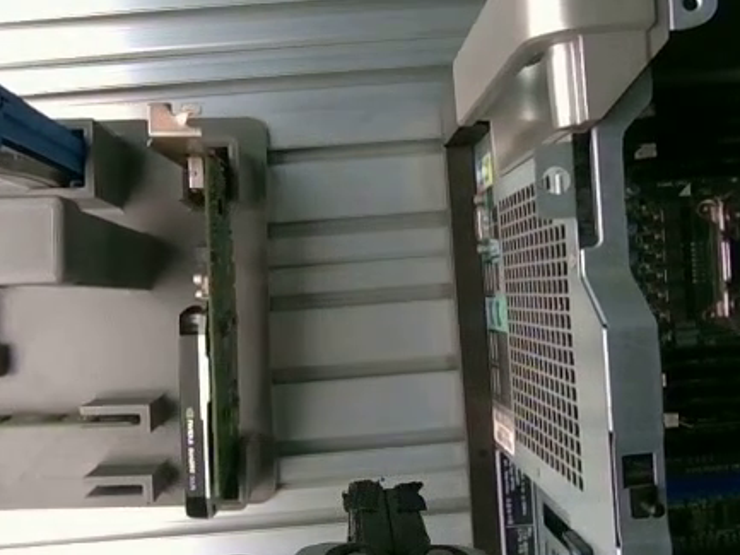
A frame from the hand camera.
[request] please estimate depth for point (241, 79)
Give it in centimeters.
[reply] 36.8
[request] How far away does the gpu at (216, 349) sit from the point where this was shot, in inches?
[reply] 11.4
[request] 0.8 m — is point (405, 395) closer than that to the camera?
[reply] Yes
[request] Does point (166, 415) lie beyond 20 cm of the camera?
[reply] Yes
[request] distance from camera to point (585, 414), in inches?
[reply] 8.8
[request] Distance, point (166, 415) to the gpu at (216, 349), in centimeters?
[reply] 8.9
